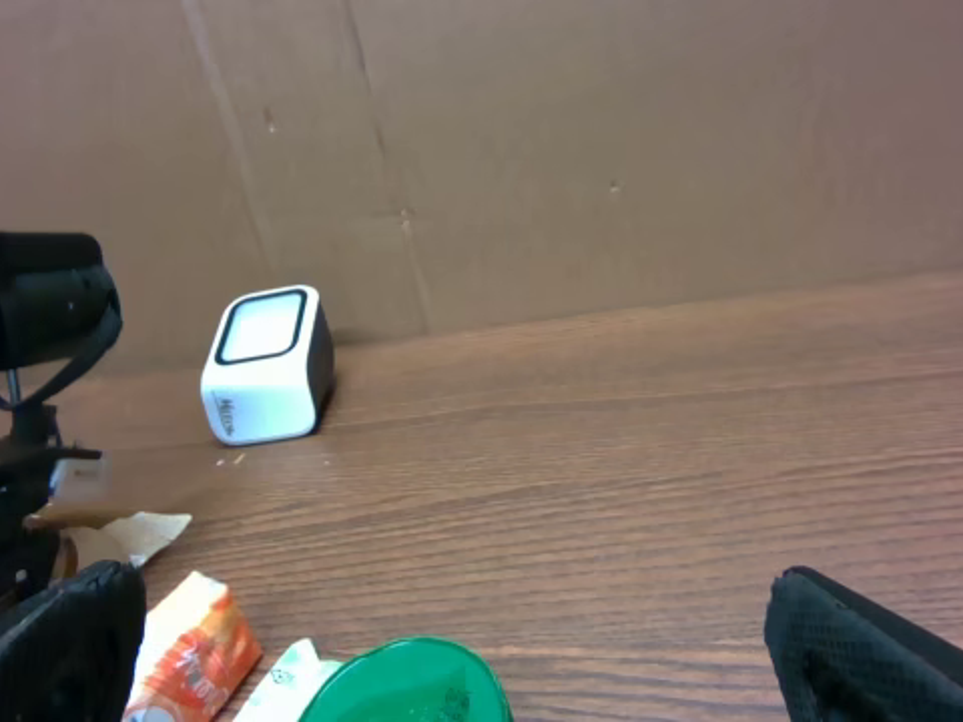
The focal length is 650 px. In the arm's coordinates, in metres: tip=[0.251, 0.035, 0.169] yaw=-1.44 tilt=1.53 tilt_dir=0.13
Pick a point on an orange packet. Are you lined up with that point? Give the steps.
Orange packet: at (199, 648)
Going straight down, the gripper lands: below the image
Error right in the image ≈ -0.148 m
Error up in the image ≈ 0.129 m
Image right, in the arm's axes = (cos(yaw), sin(yaw)) = (cos(-1.44), sin(-1.44)) = (0.130, -0.991)
Image up, in the arm's axes = (-sin(yaw), cos(yaw)) = (0.991, 0.130)
Move = error right × image right + error up × image up = -0.148 × (0.130, -0.991) + 0.129 × (0.991, 0.130) = (0.109, 0.163) m
Target = tip + move = (0.251, 0.035) + (0.109, 0.163) = (0.360, 0.198) m
Length of the move = √(0.109² + 0.163²) = 0.196 m
Lined up (within 0.02 m)? 0.196 ≥ 0.02, so no
